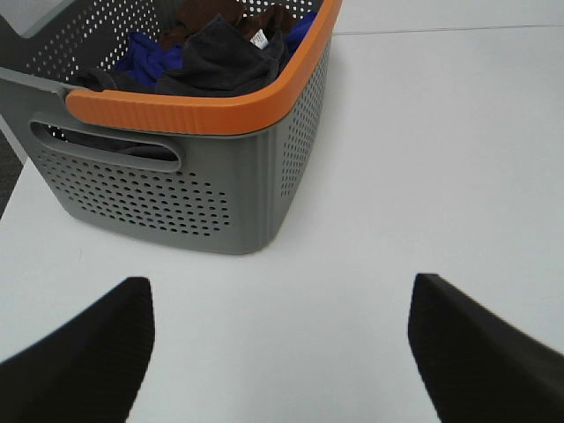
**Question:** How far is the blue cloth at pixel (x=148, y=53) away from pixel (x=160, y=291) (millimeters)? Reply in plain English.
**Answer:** Measured in 3D, the distance from the blue cloth at pixel (x=148, y=53) to pixel (x=160, y=291) is 299 millimeters.

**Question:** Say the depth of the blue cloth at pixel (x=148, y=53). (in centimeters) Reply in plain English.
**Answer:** The blue cloth at pixel (x=148, y=53) appears at a camera distance of 53.6 centimeters.

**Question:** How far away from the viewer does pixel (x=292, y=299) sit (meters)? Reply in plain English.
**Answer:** The range from the camera to pixel (x=292, y=299) is 0.393 meters.

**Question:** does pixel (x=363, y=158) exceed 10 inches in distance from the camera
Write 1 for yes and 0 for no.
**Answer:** 1

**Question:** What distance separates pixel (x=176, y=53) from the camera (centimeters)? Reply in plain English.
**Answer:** Pixel (x=176, y=53) lies at roughly 53.5 centimeters from the camera.

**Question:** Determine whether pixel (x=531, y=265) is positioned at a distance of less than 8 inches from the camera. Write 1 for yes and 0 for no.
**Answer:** 0

